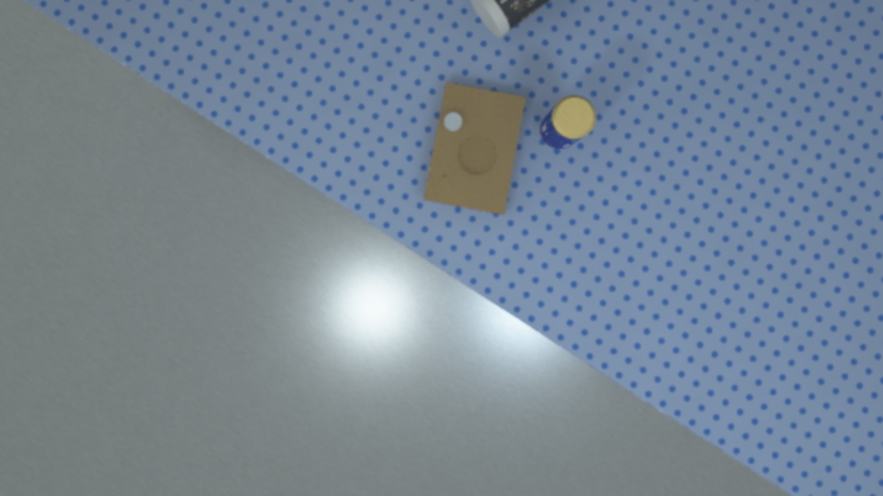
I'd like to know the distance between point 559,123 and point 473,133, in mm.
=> about 149 mm
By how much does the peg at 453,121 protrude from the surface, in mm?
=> about 11 mm
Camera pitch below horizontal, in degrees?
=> about 89 deg
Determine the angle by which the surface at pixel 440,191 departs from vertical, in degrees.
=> about 90 deg
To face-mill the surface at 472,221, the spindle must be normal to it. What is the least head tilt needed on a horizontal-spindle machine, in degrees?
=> about 90 deg
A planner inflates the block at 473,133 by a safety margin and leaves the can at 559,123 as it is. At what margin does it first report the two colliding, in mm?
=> about 27 mm
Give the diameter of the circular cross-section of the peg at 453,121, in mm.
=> about 24 mm
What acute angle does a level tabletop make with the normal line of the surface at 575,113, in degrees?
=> about 90 deg
